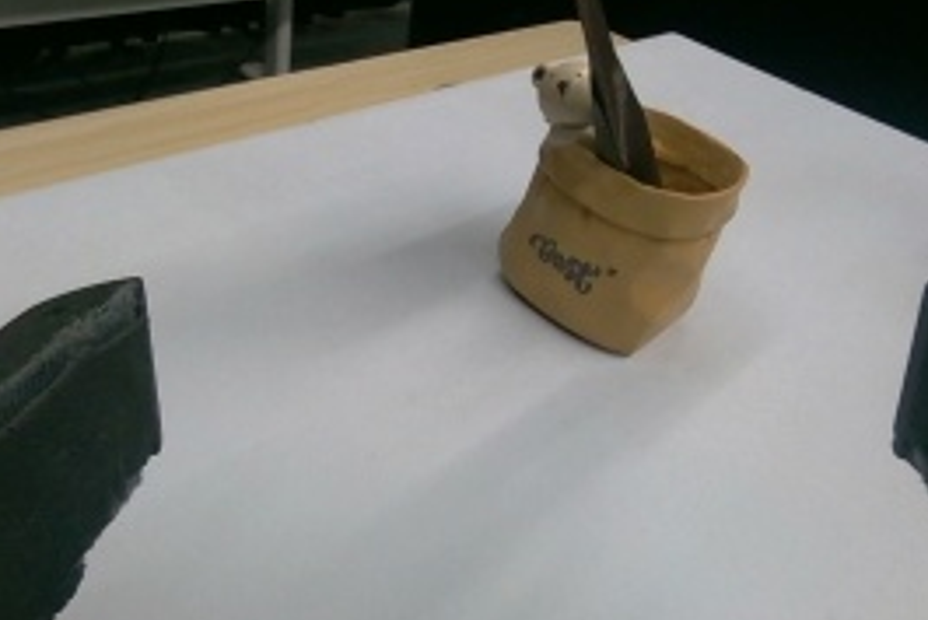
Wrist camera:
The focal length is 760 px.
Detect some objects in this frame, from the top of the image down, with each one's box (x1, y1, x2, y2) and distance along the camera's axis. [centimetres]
- white bear figurine: [532, 60, 592, 144]; 27.5 cm
- tan pen holder pot: [501, 112, 749, 354]; 28.3 cm

